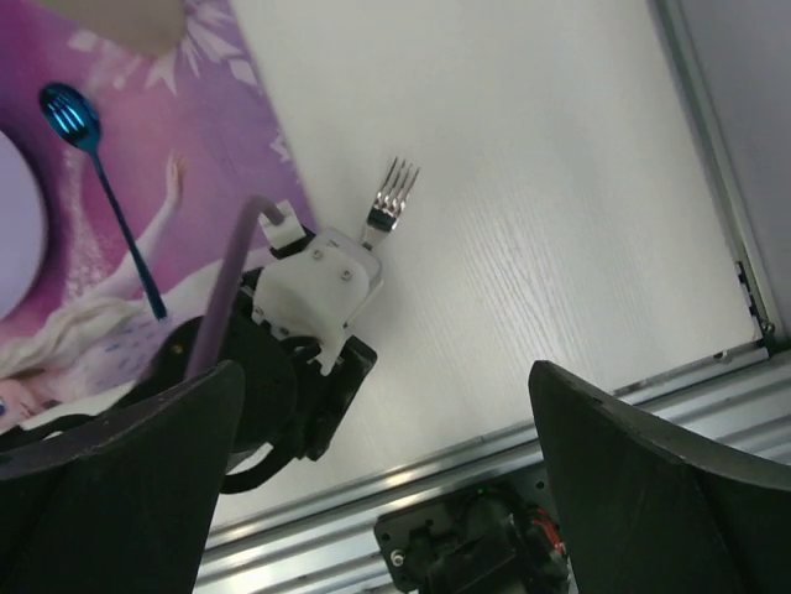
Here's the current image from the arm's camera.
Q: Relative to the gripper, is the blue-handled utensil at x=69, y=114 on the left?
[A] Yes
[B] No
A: [A]
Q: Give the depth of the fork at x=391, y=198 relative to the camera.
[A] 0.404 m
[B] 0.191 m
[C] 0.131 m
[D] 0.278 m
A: [A]
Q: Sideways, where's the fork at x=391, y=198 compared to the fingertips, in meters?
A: 0.001 m to the right
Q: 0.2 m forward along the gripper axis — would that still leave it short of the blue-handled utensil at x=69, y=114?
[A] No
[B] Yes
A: [B]
